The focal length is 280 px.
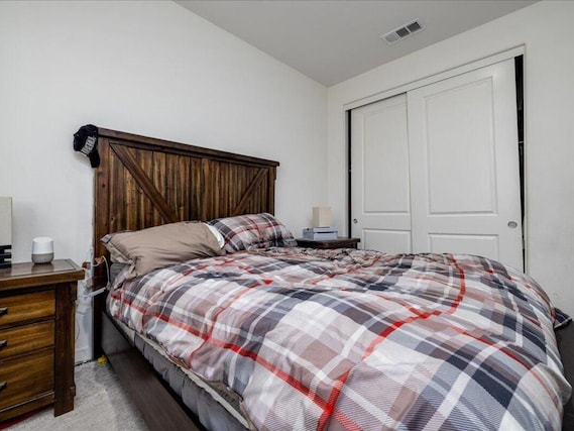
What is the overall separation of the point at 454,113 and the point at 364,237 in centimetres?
158

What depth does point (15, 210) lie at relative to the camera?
153 cm

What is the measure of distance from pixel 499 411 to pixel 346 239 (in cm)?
276

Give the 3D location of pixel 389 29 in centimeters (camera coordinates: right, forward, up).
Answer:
(94, 267, 171)

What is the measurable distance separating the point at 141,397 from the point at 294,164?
266 cm

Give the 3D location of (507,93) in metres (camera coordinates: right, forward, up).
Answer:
(1.91, 2.57, 1.06)

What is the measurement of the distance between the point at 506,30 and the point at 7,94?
3.72 metres

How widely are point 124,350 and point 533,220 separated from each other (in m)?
3.07

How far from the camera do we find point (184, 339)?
914 mm

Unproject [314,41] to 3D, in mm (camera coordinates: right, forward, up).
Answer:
(261, 2816, 1708)

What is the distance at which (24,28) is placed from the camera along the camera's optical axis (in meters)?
1.57

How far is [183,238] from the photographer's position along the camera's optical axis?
1594mm

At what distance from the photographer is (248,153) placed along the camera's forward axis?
281 cm

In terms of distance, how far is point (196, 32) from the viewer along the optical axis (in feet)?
7.82

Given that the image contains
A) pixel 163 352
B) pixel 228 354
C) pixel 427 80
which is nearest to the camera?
pixel 228 354

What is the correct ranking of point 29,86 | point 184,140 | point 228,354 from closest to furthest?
point 228,354 → point 29,86 → point 184,140

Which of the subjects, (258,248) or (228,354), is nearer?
(228,354)

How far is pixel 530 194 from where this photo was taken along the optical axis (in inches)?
96.5

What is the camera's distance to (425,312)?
0.74 meters

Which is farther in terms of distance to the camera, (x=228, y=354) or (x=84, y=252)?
(x=84, y=252)

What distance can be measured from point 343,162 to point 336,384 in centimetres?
331

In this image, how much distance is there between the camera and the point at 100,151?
1762 millimetres

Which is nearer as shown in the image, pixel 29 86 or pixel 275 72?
pixel 29 86
